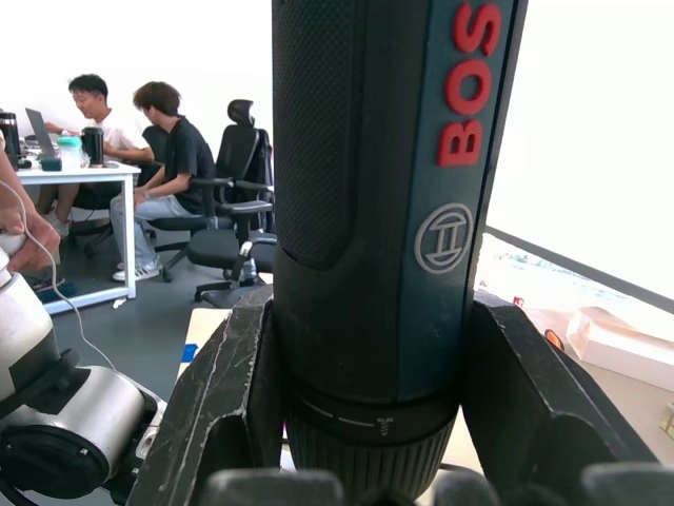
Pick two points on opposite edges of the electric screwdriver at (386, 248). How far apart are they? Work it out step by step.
Actual span ≈ 3.3 cm
Edge pixels: (277, 248), (478, 248)
Apparent span = 478 - 277 = 201 px
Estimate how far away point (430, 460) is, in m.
0.08
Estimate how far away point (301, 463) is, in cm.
8.9
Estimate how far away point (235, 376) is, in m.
0.06
